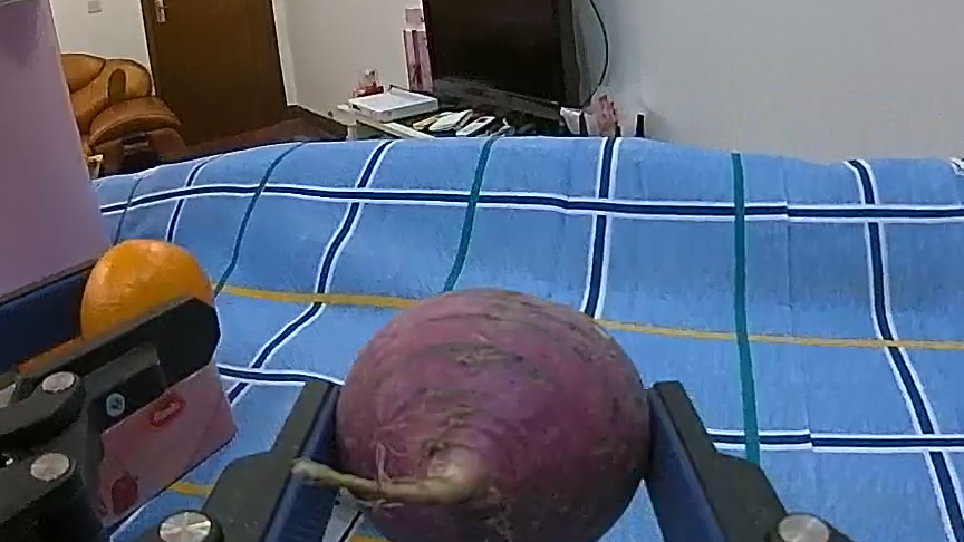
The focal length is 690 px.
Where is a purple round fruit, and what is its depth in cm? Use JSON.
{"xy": [490, 416], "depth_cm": 9.1}
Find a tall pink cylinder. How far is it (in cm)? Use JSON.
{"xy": [12, 200], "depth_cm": 37.5}
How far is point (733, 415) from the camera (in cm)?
25.7
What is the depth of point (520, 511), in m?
0.089
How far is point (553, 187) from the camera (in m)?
0.399
